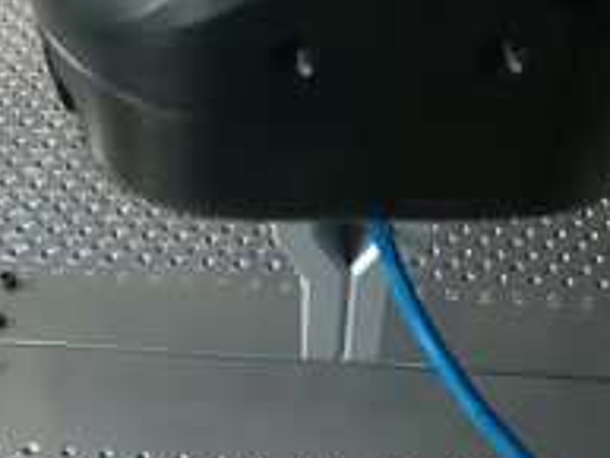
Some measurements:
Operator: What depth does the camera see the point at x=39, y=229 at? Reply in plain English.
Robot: 60.1 centimetres.
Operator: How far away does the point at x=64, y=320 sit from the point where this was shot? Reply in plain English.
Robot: Its depth is about 55.1 centimetres.
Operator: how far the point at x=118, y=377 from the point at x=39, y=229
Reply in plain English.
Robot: The distance is about 12.9 centimetres.
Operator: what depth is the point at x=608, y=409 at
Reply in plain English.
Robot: About 52.6 centimetres from the camera.
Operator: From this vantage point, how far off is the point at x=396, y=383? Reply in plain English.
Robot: The camera is 53.1 centimetres from the point at x=396, y=383.
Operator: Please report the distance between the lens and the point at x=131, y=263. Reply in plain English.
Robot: The point at x=131, y=263 sits about 58.4 centimetres away.
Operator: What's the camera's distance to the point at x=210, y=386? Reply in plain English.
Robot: Estimated at 52.3 centimetres.
